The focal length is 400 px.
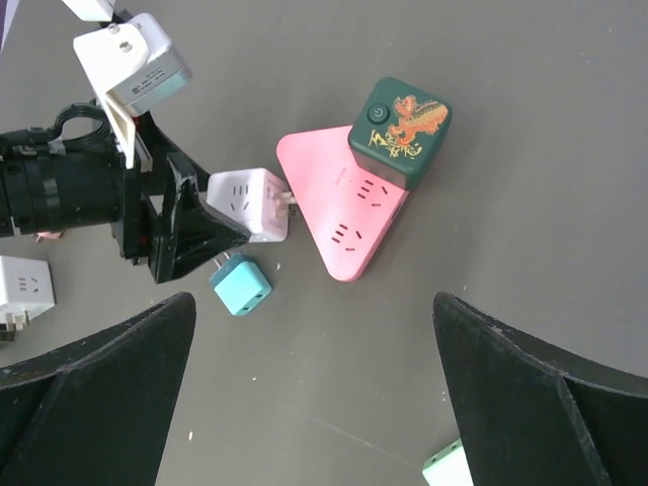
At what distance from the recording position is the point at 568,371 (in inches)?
3.05

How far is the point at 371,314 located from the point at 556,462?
0.270 meters

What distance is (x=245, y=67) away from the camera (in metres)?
0.439

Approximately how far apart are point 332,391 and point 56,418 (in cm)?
29.4

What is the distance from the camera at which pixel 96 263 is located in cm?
46.8

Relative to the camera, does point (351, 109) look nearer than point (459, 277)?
No

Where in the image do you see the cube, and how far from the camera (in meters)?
[248, 203], 0.341 meters

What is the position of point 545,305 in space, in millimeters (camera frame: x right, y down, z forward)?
(167, 44, 297)

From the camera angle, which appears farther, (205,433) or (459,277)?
(205,433)

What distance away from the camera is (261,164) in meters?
0.409

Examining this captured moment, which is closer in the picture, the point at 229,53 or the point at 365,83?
the point at 365,83

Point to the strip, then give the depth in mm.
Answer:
(339,208), 330 mm

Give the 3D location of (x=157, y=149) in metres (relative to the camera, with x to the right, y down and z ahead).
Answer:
(-0.129, -0.075, 0.306)

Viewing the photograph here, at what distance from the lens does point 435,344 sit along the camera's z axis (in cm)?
31.9

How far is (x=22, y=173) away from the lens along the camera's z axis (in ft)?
0.749

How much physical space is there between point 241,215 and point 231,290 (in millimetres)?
73

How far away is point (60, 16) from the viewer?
580 millimetres

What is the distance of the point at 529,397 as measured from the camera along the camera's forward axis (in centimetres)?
8.2

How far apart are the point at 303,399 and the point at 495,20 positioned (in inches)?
14.82
